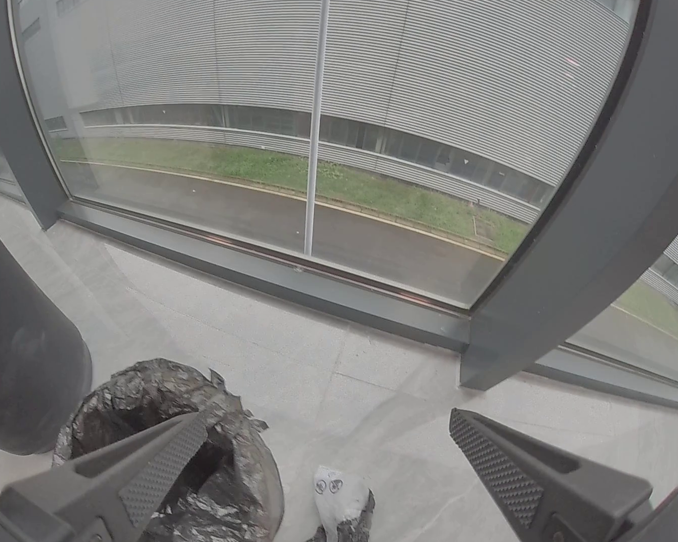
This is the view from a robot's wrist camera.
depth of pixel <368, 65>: 31.1 centimeters.
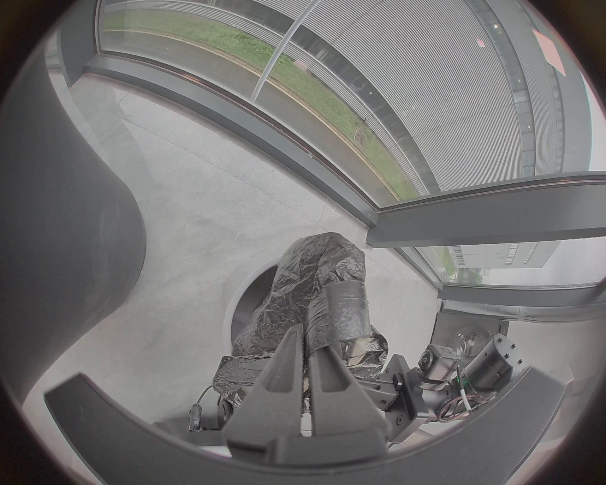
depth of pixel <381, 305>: 77.6 centimeters.
